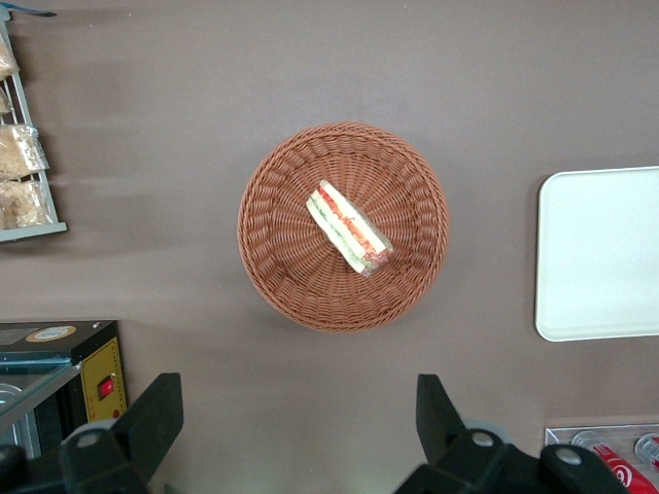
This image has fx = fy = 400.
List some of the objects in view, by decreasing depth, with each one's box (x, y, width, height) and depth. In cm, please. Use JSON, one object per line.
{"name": "red soda can", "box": [571, 431, 88, 63], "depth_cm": 61.5}
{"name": "white rectangular tray", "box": [535, 167, 124, 174], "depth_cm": 60.8}
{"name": "brown wicker basket", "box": [238, 122, 211, 210], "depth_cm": 60.4}
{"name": "packaged bread", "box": [0, 180, 54, 50], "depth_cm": 56.4}
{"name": "packaged bread", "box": [0, 125, 47, 55], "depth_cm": 55.3}
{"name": "gray metal rack", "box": [0, 5, 67, 237], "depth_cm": 53.9}
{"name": "wrapped sandwich", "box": [306, 180, 87, 97], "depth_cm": 49.6}

